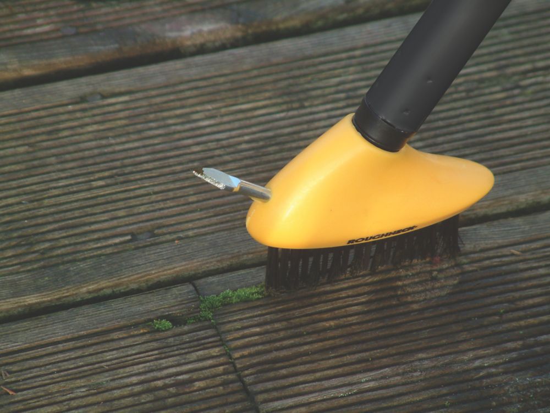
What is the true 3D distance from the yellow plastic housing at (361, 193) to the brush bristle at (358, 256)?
7cm
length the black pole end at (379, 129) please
4cm
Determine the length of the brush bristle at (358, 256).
16cm
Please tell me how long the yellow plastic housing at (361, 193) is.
18cm
